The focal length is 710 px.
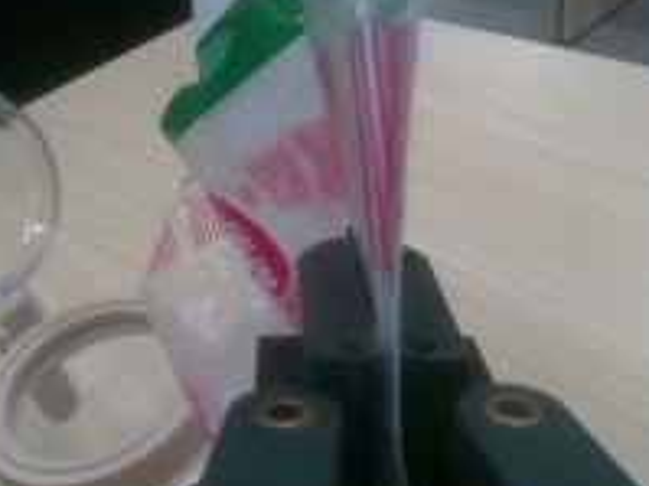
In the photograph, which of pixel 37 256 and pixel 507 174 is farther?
pixel 507 174

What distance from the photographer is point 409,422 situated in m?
0.08

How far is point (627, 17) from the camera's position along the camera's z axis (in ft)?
5.97

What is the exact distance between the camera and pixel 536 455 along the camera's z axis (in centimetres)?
6.5

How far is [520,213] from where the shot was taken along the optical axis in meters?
0.40

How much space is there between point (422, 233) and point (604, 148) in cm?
12.9

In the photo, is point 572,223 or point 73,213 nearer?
point 572,223

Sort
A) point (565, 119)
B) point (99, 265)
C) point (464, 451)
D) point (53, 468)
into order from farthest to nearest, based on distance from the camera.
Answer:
1. point (565, 119)
2. point (99, 265)
3. point (53, 468)
4. point (464, 451)

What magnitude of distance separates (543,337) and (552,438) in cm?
27.5

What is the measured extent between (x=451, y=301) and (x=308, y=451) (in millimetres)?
297

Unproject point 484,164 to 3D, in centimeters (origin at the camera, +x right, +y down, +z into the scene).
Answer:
(9.7, -4.8, 43.7)

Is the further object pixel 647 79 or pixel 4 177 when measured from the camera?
pixel 647 79

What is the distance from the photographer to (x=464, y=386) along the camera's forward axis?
80mm

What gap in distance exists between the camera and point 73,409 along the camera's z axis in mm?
267

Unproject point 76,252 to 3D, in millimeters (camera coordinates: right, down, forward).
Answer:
(-153, 6, 431)

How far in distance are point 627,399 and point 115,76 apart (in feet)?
1.60

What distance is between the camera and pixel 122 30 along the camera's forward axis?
3.128ft

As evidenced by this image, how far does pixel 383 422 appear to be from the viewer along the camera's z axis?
0.08 metres

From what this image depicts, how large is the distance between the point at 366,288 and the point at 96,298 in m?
0.18

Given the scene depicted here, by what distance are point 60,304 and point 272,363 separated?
341 millimetres

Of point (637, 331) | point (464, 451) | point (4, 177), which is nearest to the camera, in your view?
point (464, 451)

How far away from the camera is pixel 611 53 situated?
66.81 inches

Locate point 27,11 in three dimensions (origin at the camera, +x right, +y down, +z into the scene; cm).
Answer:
(-37.1, -29.0, 86.7)
